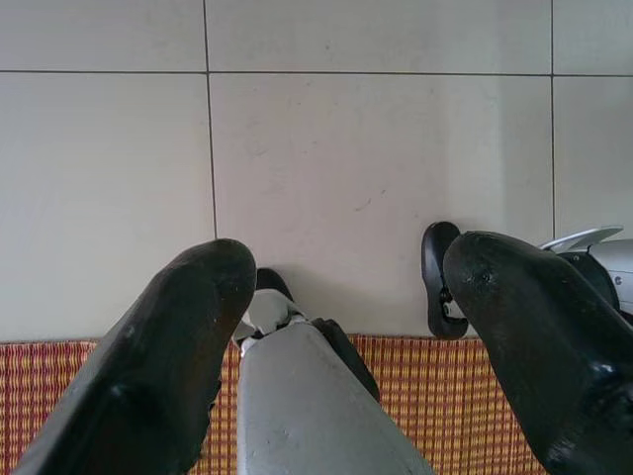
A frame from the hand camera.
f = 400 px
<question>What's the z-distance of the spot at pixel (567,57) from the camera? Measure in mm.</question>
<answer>Maybe 687 millimetres.</answer>
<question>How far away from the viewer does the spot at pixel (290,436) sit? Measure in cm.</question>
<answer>The depth is 13.8 centimetres.</answer>
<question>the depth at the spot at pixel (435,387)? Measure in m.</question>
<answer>The spot at pixel (435,387) sits about 0.694 metres away.</answer>
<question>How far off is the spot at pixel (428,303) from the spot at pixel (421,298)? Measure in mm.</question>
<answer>About 15 millimetres, straight-line.</answer>
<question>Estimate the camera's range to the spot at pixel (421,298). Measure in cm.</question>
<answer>It's 68.4 centimetres away.</answer>
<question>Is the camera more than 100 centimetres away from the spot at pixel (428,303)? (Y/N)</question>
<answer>N</answer>
